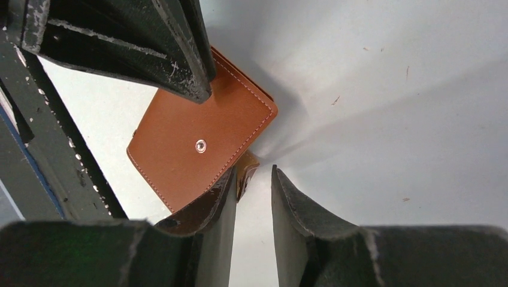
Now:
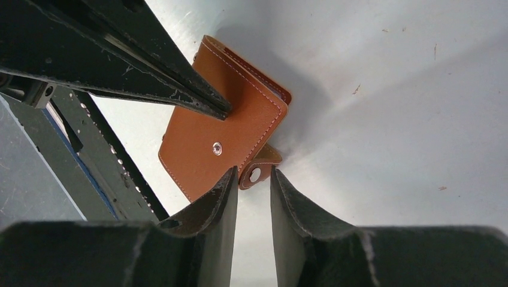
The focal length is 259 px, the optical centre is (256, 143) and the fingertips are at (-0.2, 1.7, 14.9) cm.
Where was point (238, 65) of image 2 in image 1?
[223, 60]
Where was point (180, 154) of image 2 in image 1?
[154, 151]
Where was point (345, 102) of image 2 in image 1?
[323, 113]
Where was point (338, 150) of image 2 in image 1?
[313, 159]
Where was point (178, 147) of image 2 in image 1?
[153, 144]
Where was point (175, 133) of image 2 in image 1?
[151, 128]
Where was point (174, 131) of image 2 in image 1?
[149, 126]
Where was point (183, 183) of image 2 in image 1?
[156, 182]
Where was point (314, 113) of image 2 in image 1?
[293, 121]
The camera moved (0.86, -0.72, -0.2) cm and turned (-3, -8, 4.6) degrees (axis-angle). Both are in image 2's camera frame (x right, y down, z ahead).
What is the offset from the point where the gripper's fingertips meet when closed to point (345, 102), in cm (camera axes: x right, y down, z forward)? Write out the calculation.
Match in image 1: (323, 113)
Lens distortion: small
Corrected for the turn = (323, 113) rotated by (3, 8, -4.6) degrees = (361, 90)
Shift in x = 361 − 345 = 16 px
Pixels from centre = 361 − 256 = 105 px
Depth = (focal length × move right − pixels from centre × move ahead) / shift = (259 × 0.86 − 105 × (-0.2)) / 16 = (222.74 − (-21)) / 16 = 243.74 / 16 = 15.2 cm
Right of the camera = (x − centre x) × depth / focal length = (345 − 256) × 15.2 / 259 = 5.2 cm
Down from the camera = (y − centre y) × depth / focal length = (102 − 143) × 15.2 / 259 = -2.4 cm
From the fingertips = (right, down, depth) − fingertips = (5.2, -2.4, 15.2) − (-0.2, 1.7, 14.9) = (5.4, -4.1, 0.3) cm
Is that point where the fingertips would close? no
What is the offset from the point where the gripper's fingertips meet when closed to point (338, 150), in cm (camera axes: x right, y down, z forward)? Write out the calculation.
Match in image 1: (313, 159)
Lens distortion: small
Corrected for the turn = (313, 159) rotated by (3, 8, -4.6) degrees = (353, 139)
Shift in x = 353 − 338 = 15 px
Pixels from centre = 353 − 256 = 97 px
Depth = (focal length × move right − pixels from centre × move ahead) / shift = (259 × 0.86 − 97 × (-0.2)) / 15 = (222.74 − (-19.4)) / 15 = 242.14 / 15 = 16.1 cm
Right of the camera = (x − centre x) × depth / focal length = (338 − 256) × 16.1 / 259 = 5.1 cm
Down from the camera = (y − centre y) × depth / focal length = (150 − 143) × 16.1 / 259 = 0.4 cm
From the fingertips = (right, down, depth) − fingertips = (5.1, 0.4, 16.1) − (-0.2, 1.7, 14.9) = (5.3, -1.3, 1.2) cm
Is that point where the fingertips would close? no
